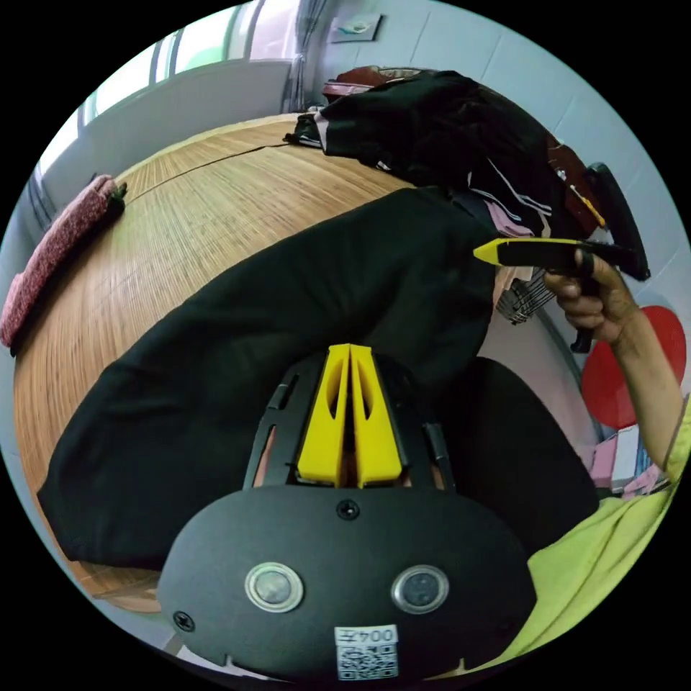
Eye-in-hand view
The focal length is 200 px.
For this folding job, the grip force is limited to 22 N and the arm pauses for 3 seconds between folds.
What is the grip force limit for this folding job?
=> 22 N
Determine whether the surface at (188, 265) is positioned at a distance of less than 0.1 metres from the camera.
=> No.
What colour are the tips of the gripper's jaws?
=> Bright yellow
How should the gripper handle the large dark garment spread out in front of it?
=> Pinch a single edge of the fabric gently and lift it slowly so it doesn't bunch up or drag other items along.
From where this photo was taken, how far away is the surface at (393, 410) (metres)?
=> Maybe 0.081 metres.
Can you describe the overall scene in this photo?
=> A hand-held gripper points at a large dark garment laid out on a woven mat, with a heap of other clothes farther back. On the right, a person's hand holds a second tool with a yellow tip. There is a bright window at the upper left and a pale wall behind the clothes.
